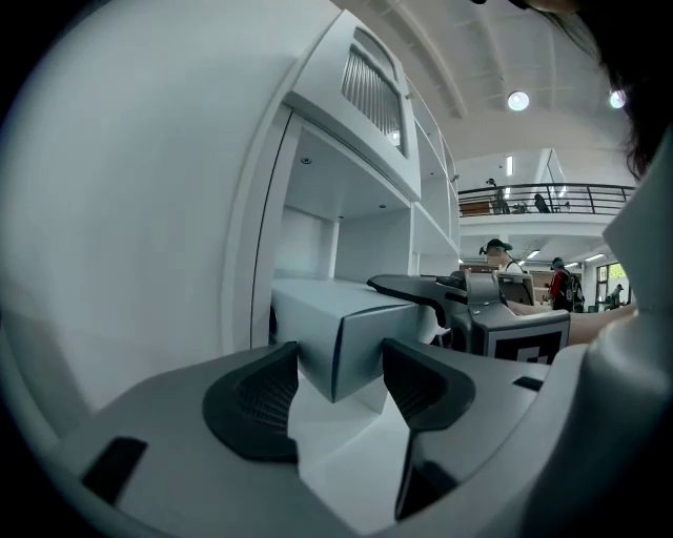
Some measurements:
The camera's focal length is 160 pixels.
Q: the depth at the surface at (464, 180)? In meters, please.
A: 3.760
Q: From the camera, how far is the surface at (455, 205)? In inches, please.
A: 30.9
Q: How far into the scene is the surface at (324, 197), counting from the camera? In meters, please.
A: 0.313
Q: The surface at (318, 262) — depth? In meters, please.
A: 0.450
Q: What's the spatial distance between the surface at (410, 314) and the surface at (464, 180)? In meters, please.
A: 5.974
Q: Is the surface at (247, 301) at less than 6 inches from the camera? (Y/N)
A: Y
